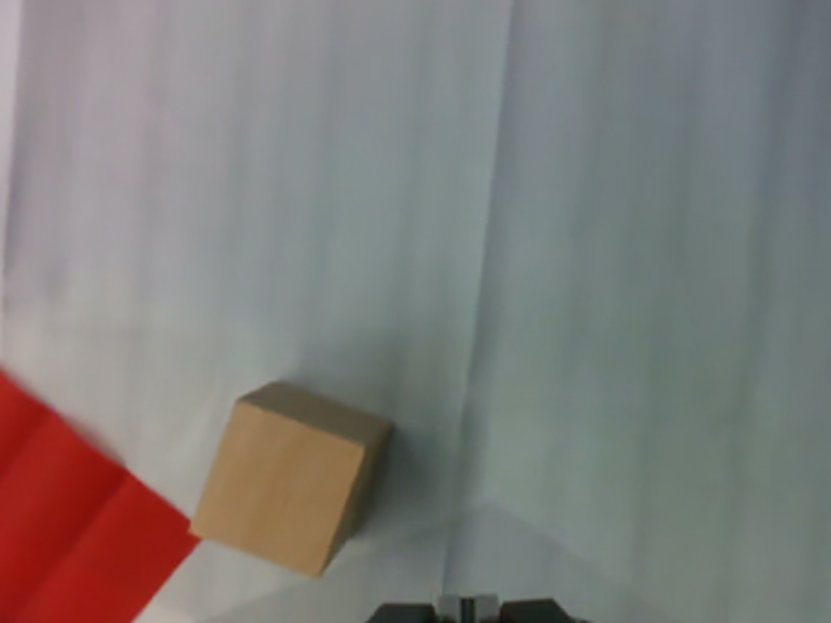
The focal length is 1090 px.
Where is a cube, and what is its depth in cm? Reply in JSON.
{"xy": [300, 445], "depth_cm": 44.7}
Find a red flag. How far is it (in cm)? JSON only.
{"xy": [10, 546], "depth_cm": 51.5}
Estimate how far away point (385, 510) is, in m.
0.506
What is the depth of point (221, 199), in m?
0.498
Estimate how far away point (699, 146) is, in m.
0.485
